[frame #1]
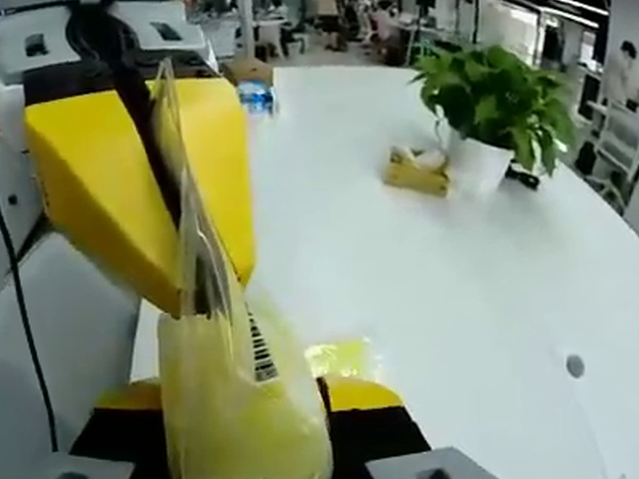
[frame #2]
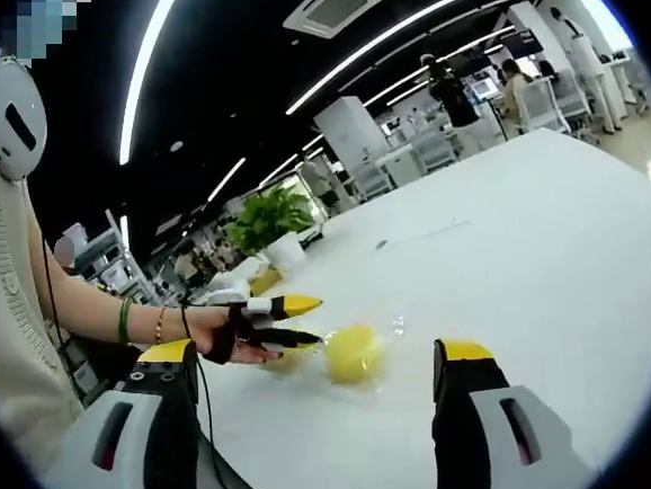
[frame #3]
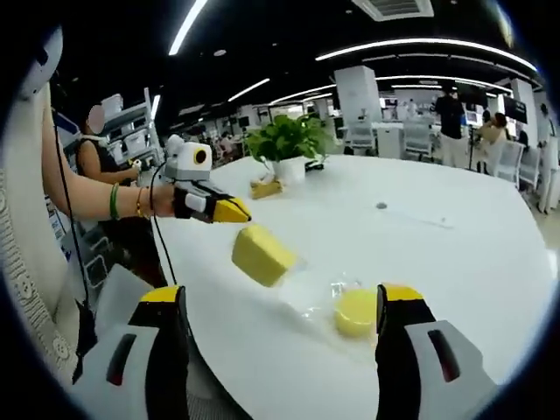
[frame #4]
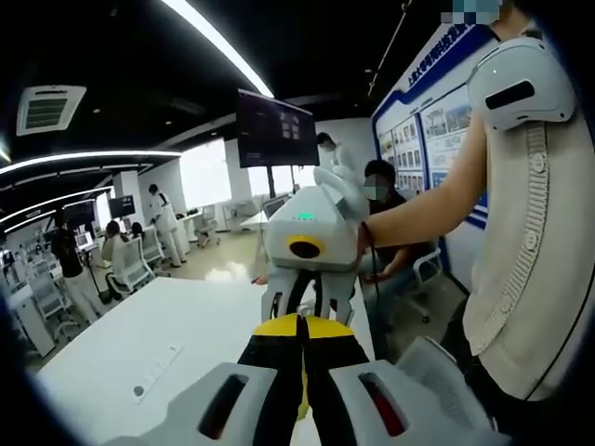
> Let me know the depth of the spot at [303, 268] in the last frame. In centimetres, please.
The spot at [303, 268] in the last frame has a depth from the camera of 17.5 cm.
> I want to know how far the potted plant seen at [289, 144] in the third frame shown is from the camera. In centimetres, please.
The potted plant seen at [289, 144] in the third frame shown is at a depth of 74.3 cm.
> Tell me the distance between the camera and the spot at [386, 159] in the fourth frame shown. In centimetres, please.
The distance from the camera to the spot at [386, 159] in the fourth frame shown is 370.1 cm.
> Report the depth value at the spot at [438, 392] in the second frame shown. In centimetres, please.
The distance from the camera to the spot at [438, 392] in the second frame shown is 7.7 cm.
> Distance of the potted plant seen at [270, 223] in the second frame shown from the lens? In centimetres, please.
The potted plant seen at [270, 223] in the second frame shown sits 88.3 cm from the camera.
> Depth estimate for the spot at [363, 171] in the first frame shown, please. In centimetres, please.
The spot at [363, 171] in the first frame shown appears at a camera distance of 73.4 cm.
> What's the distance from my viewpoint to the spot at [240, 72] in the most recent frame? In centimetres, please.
Relative to the camera, the spot at [240, 72] in the most recent frame sits at a depth of 174.4 cm.
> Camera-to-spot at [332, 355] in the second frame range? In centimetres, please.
The z-distance from the camera to the spot at [332, 355] in the second frame is 29.2 cm.
